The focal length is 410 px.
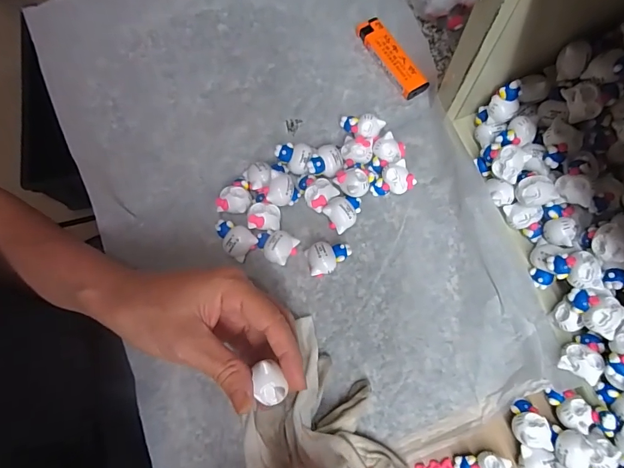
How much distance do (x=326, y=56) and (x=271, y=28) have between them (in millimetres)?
57

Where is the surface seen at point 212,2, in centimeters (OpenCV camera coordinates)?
(-9.2, -21.5, 38.5)

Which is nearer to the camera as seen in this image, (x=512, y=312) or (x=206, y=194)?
(x=512, y=312)

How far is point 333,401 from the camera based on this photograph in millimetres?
305

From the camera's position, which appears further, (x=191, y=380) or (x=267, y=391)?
(x=191, y=380)

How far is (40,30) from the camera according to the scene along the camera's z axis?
36.6 centimetres

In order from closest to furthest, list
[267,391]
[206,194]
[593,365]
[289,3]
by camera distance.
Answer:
1. [267,391]
2. [593,365]
3. [206,194]
4. [289,3]

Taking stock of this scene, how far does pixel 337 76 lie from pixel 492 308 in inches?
9.21

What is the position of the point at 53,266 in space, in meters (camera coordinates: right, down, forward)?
(-0.170, 0.021, 0.279)

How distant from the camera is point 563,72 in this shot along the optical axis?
0.291m

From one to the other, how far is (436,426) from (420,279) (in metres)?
0.107

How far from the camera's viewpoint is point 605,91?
0.909 feet

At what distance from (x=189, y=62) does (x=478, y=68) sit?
247mm

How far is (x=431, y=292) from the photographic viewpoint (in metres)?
0.323

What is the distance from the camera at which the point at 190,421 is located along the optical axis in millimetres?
307

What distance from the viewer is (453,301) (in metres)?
0.323

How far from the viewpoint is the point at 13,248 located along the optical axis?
290mm

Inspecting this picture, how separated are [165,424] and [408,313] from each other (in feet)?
0.643

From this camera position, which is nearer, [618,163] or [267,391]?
[267,391]

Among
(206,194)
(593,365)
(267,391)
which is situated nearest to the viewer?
(267,391)

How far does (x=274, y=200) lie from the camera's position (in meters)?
0.321

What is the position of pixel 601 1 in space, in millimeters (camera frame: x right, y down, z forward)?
(186, -150, 259)

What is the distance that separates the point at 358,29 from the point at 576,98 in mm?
192
